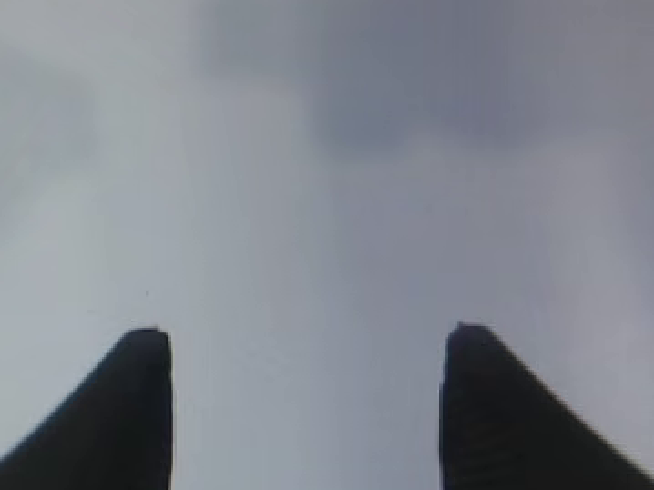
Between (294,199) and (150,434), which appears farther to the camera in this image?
(294,199)

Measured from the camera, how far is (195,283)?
9.59 inches

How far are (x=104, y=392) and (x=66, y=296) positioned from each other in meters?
0.147

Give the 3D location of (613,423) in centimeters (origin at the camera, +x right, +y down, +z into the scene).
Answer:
(8.1, 5.0, 26.5)

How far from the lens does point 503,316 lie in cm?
25.7

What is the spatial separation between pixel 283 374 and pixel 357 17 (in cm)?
10.0

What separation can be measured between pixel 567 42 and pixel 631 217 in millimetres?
53

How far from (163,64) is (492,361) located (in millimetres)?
154

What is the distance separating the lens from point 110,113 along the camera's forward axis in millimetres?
235

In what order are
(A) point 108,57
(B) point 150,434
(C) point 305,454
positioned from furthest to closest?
(C) point 305,454 > (A) point 108,57 > (B) point 150,434

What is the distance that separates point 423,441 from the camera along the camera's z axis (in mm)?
258

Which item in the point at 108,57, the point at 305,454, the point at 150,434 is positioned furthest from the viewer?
the point at 305,454

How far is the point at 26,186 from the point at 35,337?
4.0cm

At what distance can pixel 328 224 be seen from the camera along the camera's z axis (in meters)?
0.247

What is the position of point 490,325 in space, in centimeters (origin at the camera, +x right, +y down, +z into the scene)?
(4.6, 2.2, 25.6)

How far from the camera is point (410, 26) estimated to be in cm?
24.3

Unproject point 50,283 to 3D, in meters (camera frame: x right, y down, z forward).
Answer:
(-0.074, 0.010, 0.238)

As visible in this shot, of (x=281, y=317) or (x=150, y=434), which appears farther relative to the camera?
(x=281, y=317)

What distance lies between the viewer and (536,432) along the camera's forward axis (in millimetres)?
93

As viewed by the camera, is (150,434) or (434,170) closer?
(150,434)

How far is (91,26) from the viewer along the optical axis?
0.758 ft

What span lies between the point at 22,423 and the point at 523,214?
5.80 inches

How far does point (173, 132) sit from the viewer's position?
0.780 ft
